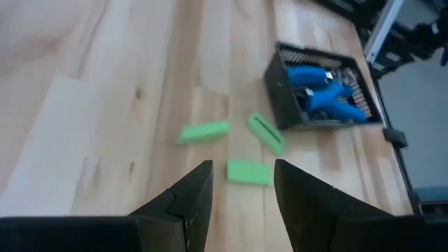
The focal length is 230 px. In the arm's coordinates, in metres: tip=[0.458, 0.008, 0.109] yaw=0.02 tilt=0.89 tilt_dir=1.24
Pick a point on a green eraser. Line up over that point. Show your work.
Green eraser: pixel (206, 132)
Spot straight below the gripper: (185, 203)
Offset right in the image ~ 0.013 m
Offset up in the image ~ 0.071 m
Image right, in the arm's axes = (cos(yaw), sin(yaw)) = (cos(0.02), sin(0.02)) = (1.000, 0.020)
Image up, in the arm's axes = (-sin(yaw), cos(yaw)) = (-0.020, 1.000)
Move = offset right * image right + offset up * image up = 0.013 * (1.000, 0.020) + 0.071 * (-0.020, 1.000) = (0.012, 0.071) m
Goal = tip + move = (0.458, 0.008) + (0.012, 0.071) = (0.470, 0.079) m
Distance to move = sqrt(0.012**2 + 0.071**2) = 0.072 m
Lined up to begin with (within 0.02 m)? 0.072 >= 0.02, so no
